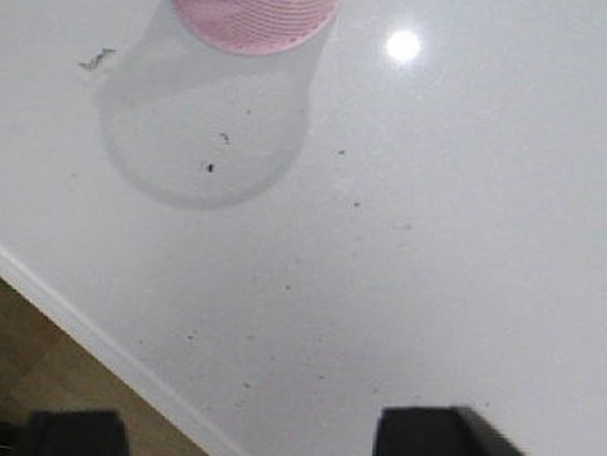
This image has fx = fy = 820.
How distant is the spot at pixel [537, 445] from the spot at pixel [343, 94] in inches? Reply in plain English.
=> Best guess: 6.6 inches.
Estimate how far from the lens the spot at pixel [436, 217] is. Use inches. Reply in plain English.
=> Estimated at 14.0 inches.
Depth estimate for the spot at pixel [537, 445], please. Use inches. Reply in plain English.
=> It's roughly 12.8 inches from the lens.
Can you estimate how far the spot at pixel [436, 217] is from the spot at pixel [92, 17] in inches? Reply in plain English.
=> I'd say 7.2 inches.
Where along the depth axis is the spot at pixel [343, 94], counting from the camera in inches? Reply in plain English.
=> It's about 14.7 inches away.
